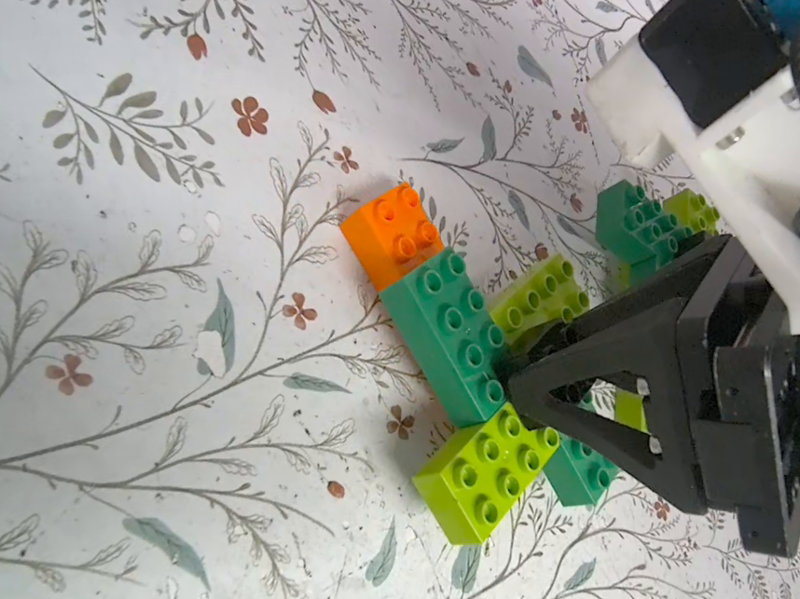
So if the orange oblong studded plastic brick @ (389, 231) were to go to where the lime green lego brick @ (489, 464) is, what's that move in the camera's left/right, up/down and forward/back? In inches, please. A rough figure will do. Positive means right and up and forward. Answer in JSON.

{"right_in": 2, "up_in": -3, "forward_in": 0}

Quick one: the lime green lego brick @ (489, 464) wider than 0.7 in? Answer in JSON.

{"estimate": true}

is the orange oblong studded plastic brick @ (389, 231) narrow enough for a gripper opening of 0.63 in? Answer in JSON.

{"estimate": false}

